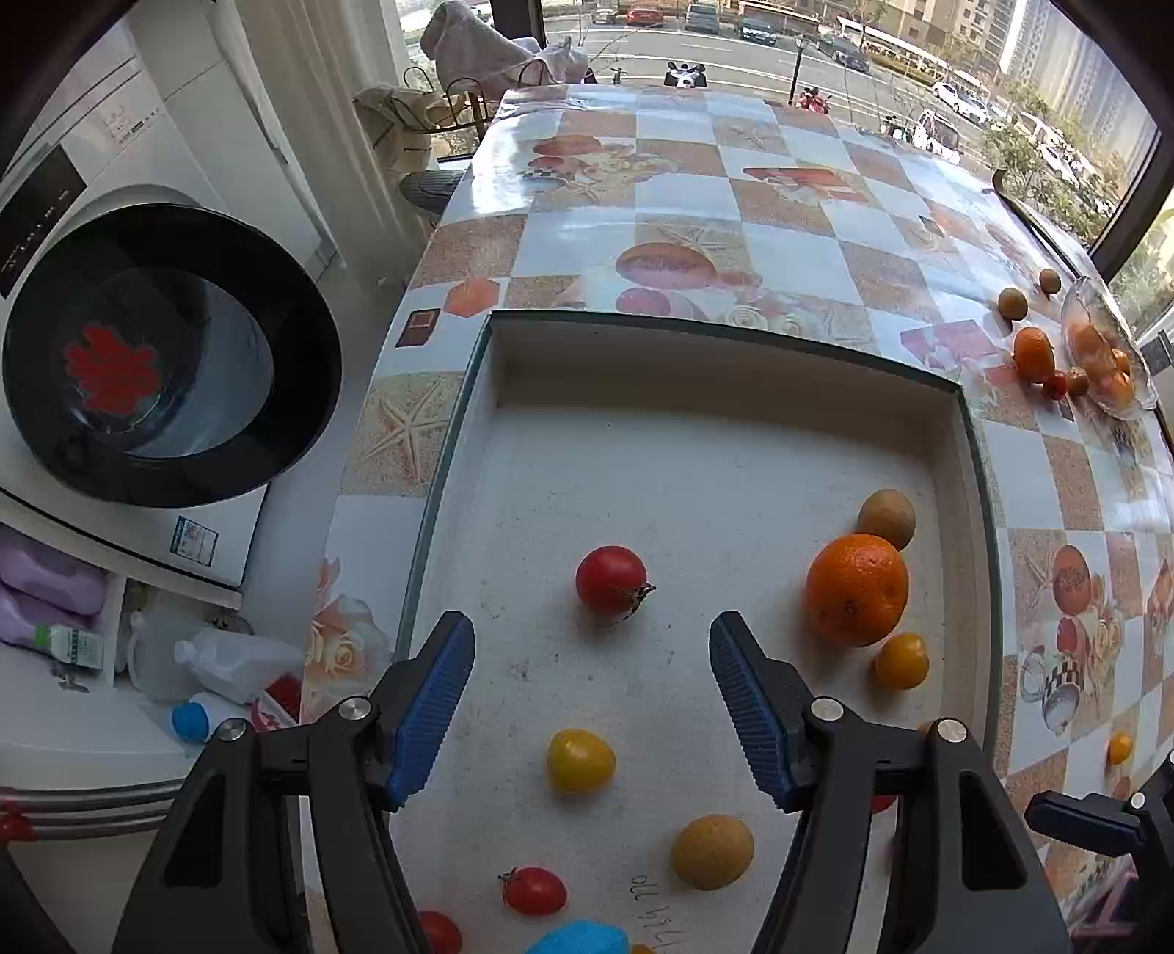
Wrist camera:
Give me the width of the red tomato @ (612, 579), please. In millimeters, please. -> Maybe 23 mm.
I want the one farther from the camera, the yellow tomato @ (579, 760) or the white tray. -> I think the white tray.
Let me know the depth of the red tomato @ (612, 579). In millimeters, please. -> The depth is 141 mm.
Which is the more distant of the checked tablecloth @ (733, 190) and the brown longan? -> The checked tablecloth, by depth.
